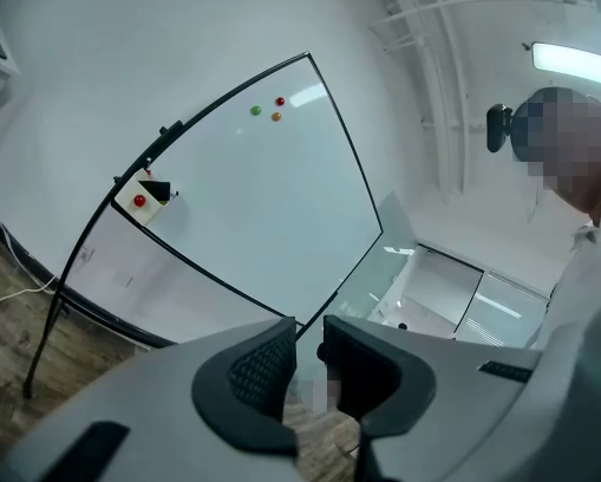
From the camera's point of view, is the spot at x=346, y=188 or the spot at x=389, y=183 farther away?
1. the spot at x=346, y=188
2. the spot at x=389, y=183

2. the spot at x=389, y=183

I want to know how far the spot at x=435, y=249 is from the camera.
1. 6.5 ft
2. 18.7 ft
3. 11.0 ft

1. 6.5 ft

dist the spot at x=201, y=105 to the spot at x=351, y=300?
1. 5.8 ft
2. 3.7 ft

1. 5.8 ft

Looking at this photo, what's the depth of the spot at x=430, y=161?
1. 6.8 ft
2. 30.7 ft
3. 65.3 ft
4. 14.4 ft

1. 6.8 ft

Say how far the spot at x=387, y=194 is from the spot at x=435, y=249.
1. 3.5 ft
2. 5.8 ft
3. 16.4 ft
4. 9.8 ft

1. 3.5 ft

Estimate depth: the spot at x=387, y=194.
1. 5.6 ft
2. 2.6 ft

1. 5.6 ft

